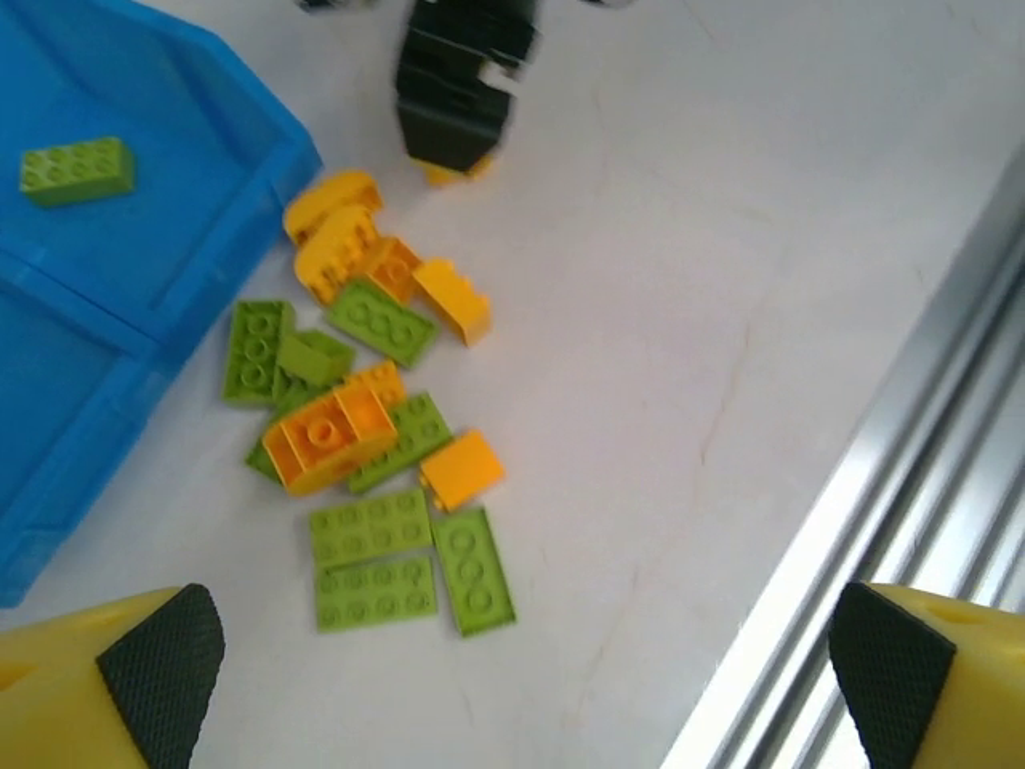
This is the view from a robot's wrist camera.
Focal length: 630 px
Which side of the photo, bottom or top, should a crop start from so that the green lego at (80, 172) disappears before the lime green brick at (357, 596)? top
If a robot that mixes up left and right were told to grab the one on the right in this view, which of the lime green brick at (357, 596) or the green lego at (80, 172) would it grab? the green lego
To drag the green lego at (80, 172) toward the centre of the photo, which way should it be pulled, left or right? right
Suppose a robot drags the lime green brick at (357, 596) a little to the left. Relative to the image, is that away from the centre or toward the centre? away from the centre
